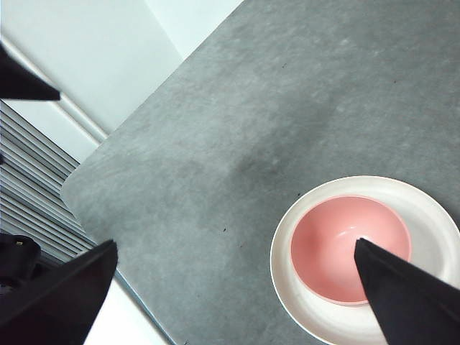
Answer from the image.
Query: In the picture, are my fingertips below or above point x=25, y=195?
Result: The fingertips appear below point x=25, y=195 in the picture.
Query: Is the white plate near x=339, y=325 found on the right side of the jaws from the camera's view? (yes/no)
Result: Yes
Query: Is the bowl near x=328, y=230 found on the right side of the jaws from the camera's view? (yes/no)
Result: Yes
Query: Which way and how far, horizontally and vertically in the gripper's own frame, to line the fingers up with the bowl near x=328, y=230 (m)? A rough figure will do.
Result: The sideways and vertical offset from the gripper's axis to the bowl near x=328, y=230 is 0.11m right and 0.14m down.
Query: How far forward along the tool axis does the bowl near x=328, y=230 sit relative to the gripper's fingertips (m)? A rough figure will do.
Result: Only counting the approach direction, the bowl near x=328, y=230 is forward of the fingertip plane by 0.24m.
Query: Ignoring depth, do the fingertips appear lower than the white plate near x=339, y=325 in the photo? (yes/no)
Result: No.
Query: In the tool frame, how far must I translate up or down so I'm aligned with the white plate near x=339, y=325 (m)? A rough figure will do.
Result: The up/down move of the end effector in its own frame that lines it up with the white plate near x=339, y=325 is 0.20m down.
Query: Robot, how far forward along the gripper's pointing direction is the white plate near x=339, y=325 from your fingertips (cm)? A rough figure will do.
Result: Counting only the direction the gripper points, the white plate near x=339, y=325 is ahead of the jaw tips by 16cm.
